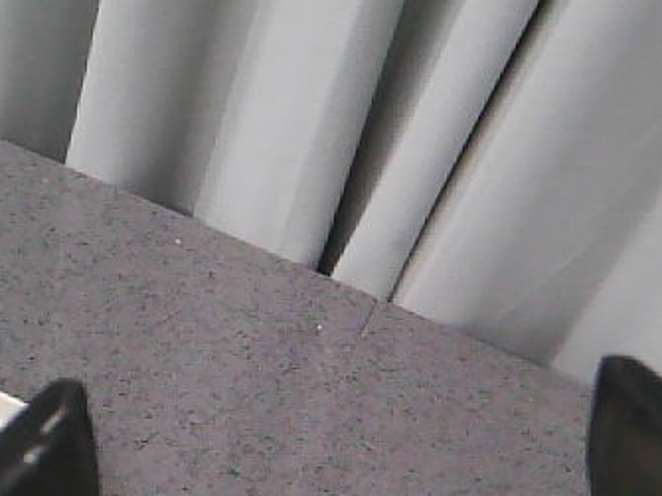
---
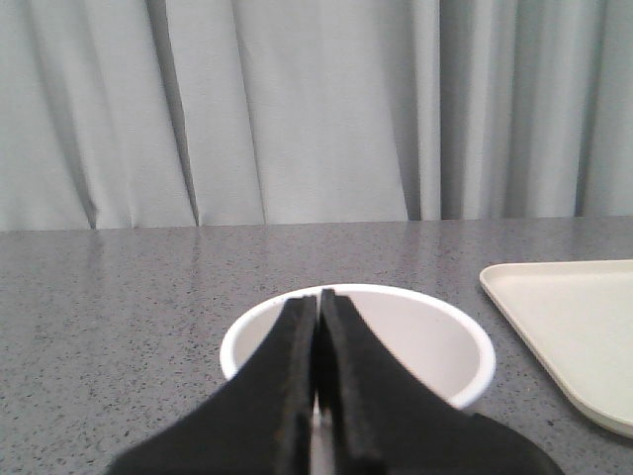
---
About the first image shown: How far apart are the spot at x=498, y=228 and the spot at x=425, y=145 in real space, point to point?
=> About 0.070m.
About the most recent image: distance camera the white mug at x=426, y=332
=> Roughly 0.210m.
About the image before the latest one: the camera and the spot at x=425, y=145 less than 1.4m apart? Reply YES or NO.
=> YES.
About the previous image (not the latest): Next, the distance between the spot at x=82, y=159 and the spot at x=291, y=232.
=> Close to 0.154m.
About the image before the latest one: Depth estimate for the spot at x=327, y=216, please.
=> Roughly 0.631m.
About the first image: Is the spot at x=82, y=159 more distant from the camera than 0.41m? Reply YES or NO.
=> YES.
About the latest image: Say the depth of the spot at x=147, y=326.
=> The depth is 0.380m.
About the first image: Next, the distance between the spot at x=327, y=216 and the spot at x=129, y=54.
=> Around 0.162m.
